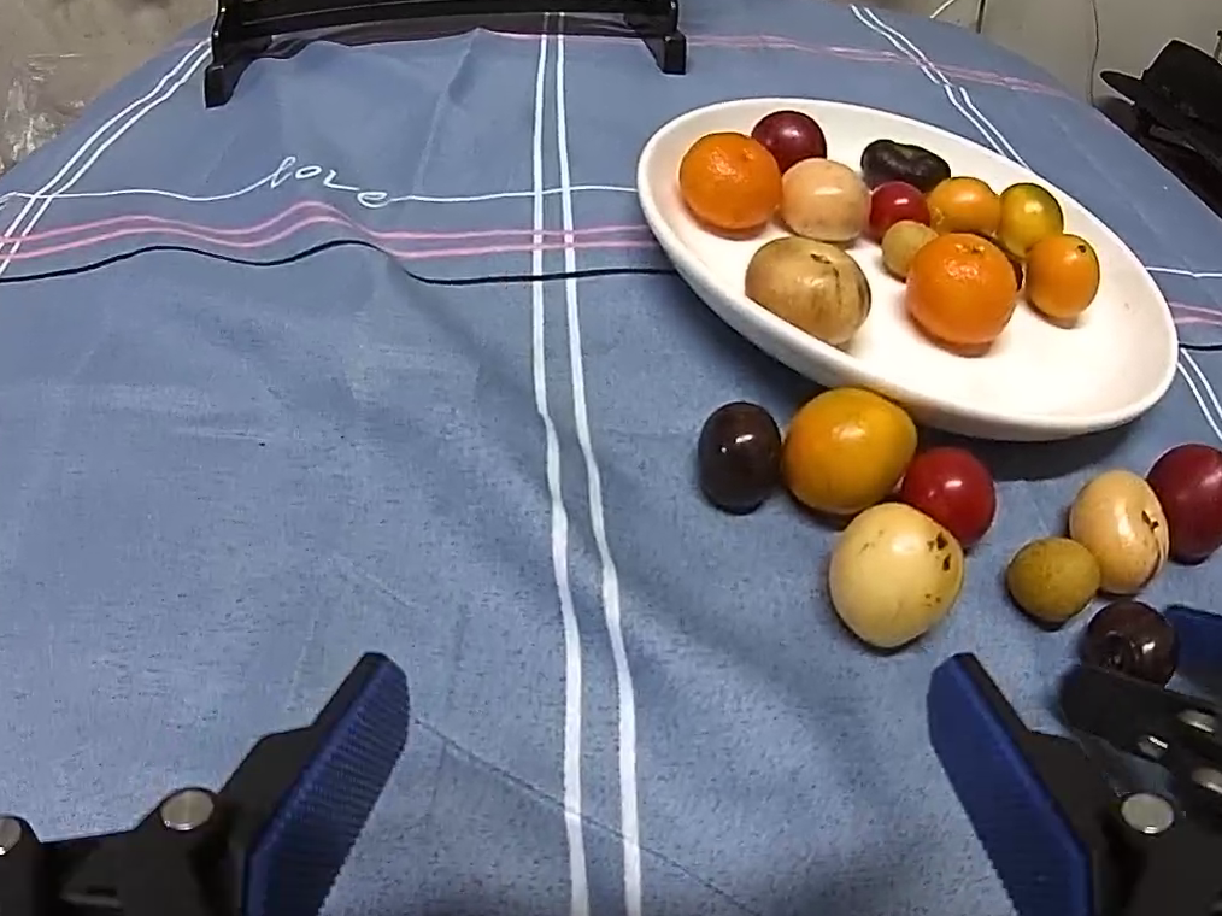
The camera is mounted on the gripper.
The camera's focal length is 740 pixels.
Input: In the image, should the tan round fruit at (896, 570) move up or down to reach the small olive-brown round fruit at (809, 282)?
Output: Up.
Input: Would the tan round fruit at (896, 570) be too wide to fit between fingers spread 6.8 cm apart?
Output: Nope.
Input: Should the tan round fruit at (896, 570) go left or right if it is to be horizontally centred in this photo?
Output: Left.
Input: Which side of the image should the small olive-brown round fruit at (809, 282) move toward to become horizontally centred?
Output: Left.
